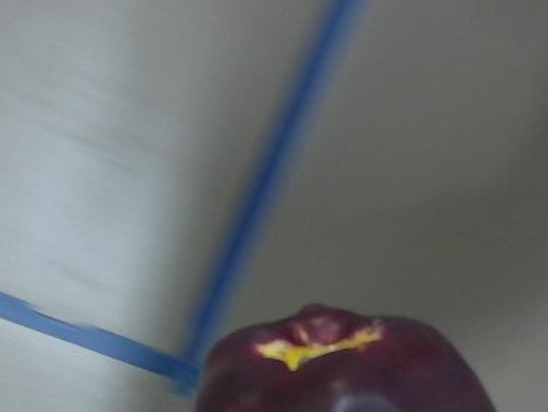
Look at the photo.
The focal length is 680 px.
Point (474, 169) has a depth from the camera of 234 mm.
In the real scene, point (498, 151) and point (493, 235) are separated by 30 mm, point to point.
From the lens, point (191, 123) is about 236 mm away.
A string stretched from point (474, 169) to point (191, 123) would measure 99 mm.
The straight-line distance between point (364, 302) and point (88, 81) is 124 mm.
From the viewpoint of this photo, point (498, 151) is 232 mm away.
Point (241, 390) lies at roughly 154 mm from the camera.
